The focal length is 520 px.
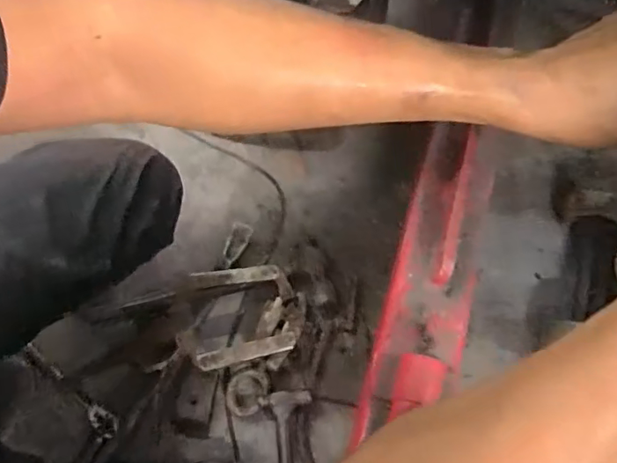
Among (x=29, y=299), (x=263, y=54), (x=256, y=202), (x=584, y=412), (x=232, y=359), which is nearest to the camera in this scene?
(x=584, y=412)

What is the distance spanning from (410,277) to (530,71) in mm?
390

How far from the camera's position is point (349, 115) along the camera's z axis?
0.317m

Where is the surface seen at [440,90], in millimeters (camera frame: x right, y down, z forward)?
(76, -81, 299)

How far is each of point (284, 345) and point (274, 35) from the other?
1.765ft

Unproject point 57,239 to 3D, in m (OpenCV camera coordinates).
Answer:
(-0.273, 0.009, 0.561)

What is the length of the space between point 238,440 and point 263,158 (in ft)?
1.521

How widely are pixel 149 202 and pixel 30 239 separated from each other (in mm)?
136

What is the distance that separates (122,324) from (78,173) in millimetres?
269

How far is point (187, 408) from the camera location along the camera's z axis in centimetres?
75.0

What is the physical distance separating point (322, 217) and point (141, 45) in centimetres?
63.1

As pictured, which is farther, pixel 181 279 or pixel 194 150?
pixel 194 150

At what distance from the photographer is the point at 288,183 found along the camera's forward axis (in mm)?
911

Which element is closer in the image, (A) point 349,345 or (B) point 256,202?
(A) point 349,345

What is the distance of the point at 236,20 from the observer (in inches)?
11.10

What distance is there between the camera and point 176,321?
77.5cm

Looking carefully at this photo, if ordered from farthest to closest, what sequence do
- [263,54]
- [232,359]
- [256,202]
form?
[256,202]
[232,359]
[263,54]

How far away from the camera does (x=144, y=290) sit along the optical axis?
0.803m

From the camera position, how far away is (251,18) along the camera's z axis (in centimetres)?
28.4

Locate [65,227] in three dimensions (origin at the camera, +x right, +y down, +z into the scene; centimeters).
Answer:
(-26.6, -0.4, 56.5)

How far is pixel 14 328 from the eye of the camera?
1.847 ft

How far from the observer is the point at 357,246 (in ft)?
2.842

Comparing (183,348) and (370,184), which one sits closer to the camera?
(183,348)
